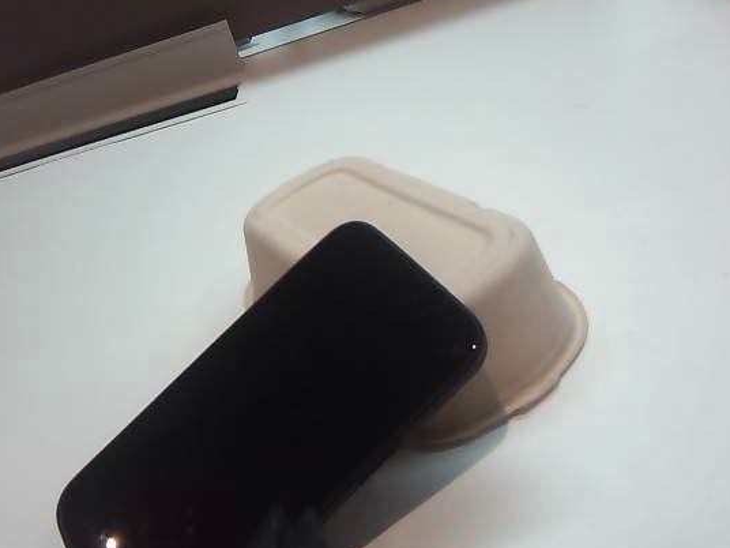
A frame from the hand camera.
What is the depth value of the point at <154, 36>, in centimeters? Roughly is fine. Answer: ~72cm
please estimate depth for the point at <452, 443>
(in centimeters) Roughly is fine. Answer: ~24cm
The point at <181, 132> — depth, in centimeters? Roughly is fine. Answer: ~61cm
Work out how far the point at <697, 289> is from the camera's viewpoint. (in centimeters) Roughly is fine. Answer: ~27cm
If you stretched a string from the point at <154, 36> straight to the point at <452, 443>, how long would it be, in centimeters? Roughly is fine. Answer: ~65cm
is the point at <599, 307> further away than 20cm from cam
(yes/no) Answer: yes
